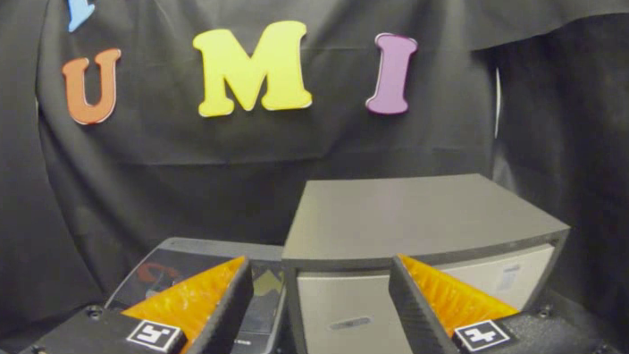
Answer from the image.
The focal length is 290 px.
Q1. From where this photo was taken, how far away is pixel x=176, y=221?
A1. The range from the camera to pixel x=176, y=221 is 947 millimetres.

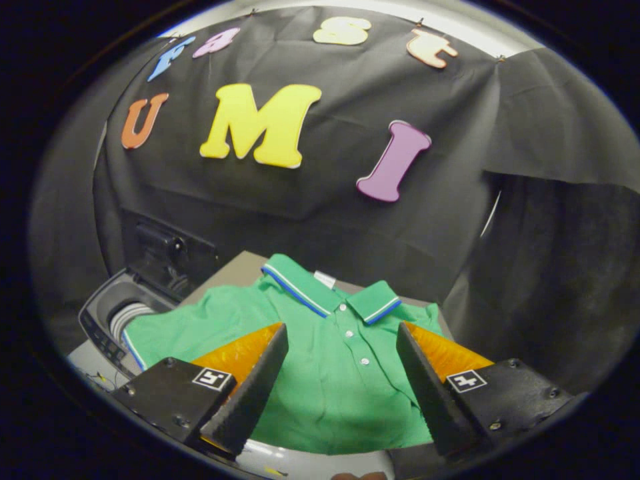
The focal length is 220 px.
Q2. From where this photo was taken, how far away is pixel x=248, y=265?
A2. The range from the camera to pixel x=248, y=265 is 358 millimetres.

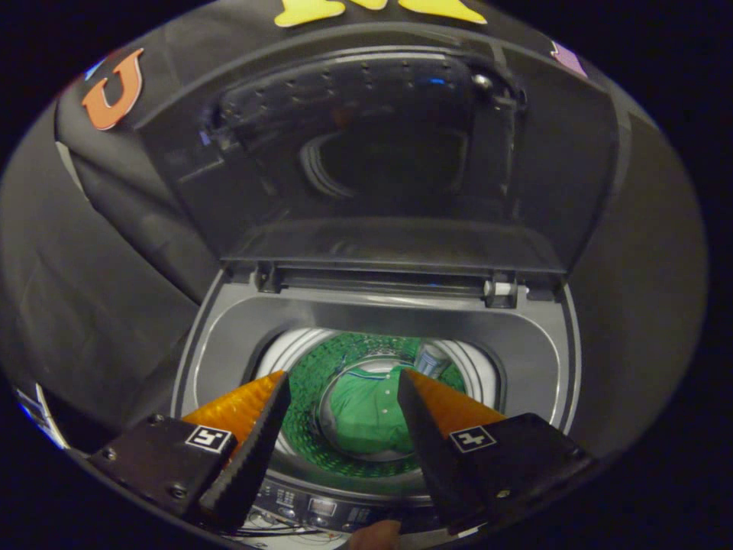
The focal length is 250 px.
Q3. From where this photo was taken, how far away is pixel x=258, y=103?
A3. The range from the camera to pixel x=258, y=103 is 115 millimetres.

